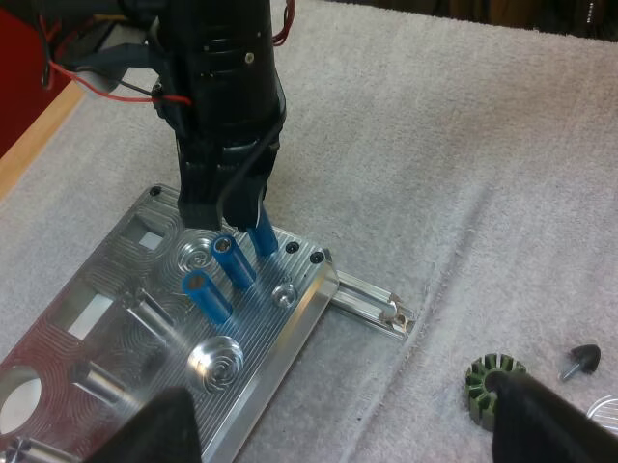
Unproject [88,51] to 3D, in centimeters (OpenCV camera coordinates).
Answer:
(-12.1, -9.9, 30.8)

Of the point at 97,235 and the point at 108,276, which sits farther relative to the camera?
the point at 97,235

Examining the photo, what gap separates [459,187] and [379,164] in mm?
77

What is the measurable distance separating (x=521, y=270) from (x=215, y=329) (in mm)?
234

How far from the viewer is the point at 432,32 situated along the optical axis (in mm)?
617

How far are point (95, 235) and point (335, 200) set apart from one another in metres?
0.23

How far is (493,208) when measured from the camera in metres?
0.49

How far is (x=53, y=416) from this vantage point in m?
0.40

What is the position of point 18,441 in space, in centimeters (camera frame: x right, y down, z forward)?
(-17.9, 11.8, 35.0)

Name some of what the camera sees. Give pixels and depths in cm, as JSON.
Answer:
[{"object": "black cone", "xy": [583, 359], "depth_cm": 39.5}, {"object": "metal fixture", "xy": [247, 333], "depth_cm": 40.7}]

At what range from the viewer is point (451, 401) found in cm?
41.0

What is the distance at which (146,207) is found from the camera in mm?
491

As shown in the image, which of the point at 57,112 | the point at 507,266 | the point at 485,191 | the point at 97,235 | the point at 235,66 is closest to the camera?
the point at 235,66

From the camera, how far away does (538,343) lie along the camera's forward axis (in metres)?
0.42

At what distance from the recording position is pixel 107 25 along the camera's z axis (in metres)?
0.31

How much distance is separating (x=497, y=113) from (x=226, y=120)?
314 millimetres

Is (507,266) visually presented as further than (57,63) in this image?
Yes

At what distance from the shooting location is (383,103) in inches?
22.72
